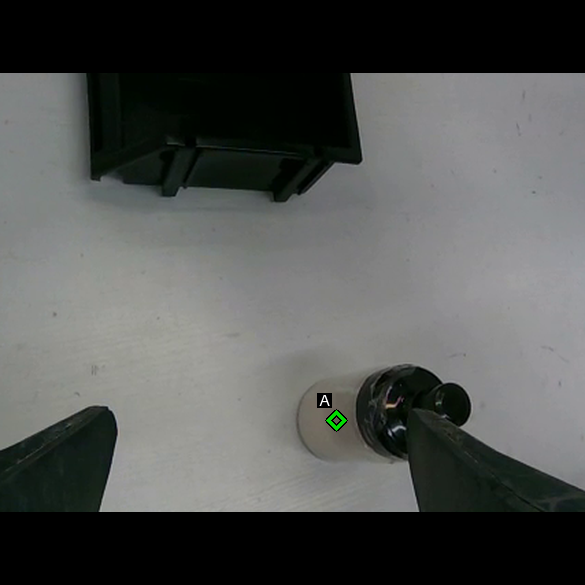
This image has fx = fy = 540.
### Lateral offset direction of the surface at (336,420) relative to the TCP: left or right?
right

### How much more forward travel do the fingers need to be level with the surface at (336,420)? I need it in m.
0.113

